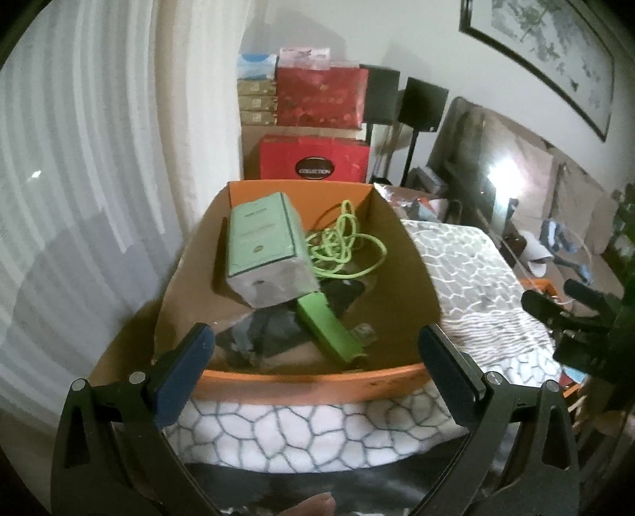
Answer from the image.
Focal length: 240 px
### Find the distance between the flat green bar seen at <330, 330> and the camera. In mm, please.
260 millimeters

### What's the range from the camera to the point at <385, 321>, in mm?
291 millimeters

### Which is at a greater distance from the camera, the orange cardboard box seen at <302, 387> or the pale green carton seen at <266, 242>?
the pale green carton

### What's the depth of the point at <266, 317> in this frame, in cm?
29.0 centimeters

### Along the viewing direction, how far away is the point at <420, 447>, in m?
0.176 meters

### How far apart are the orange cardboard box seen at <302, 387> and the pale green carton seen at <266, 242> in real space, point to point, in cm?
15.7 centimeters

